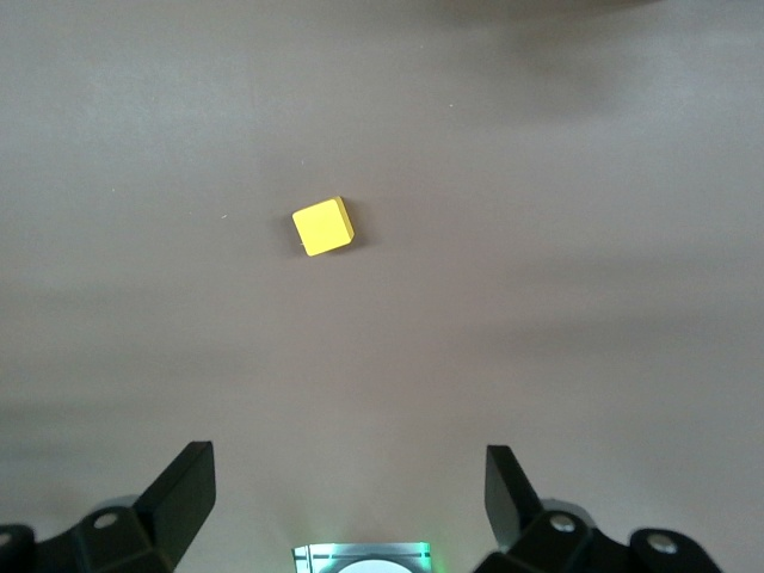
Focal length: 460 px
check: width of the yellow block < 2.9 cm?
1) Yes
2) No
2
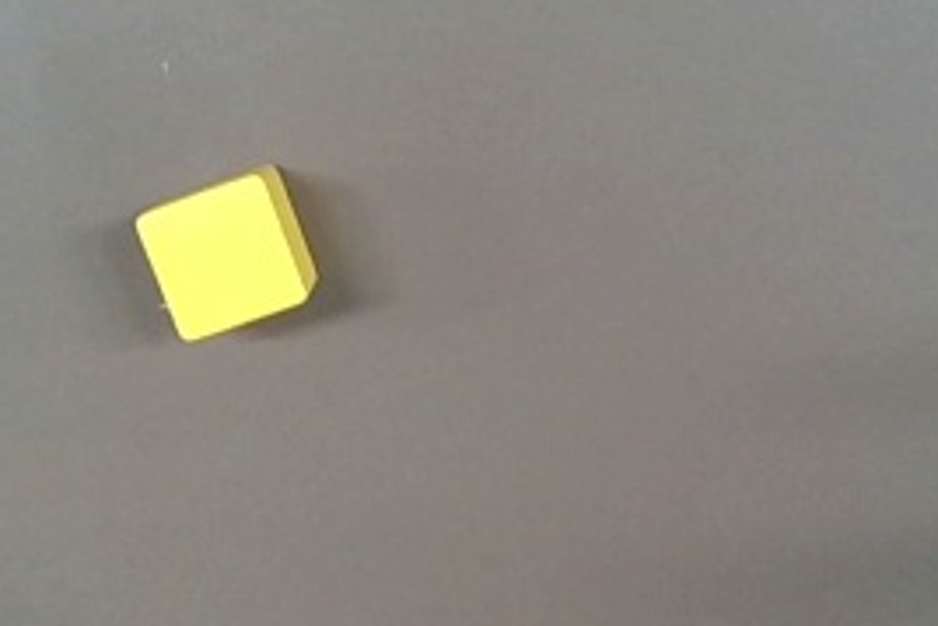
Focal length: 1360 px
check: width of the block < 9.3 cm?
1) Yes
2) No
1
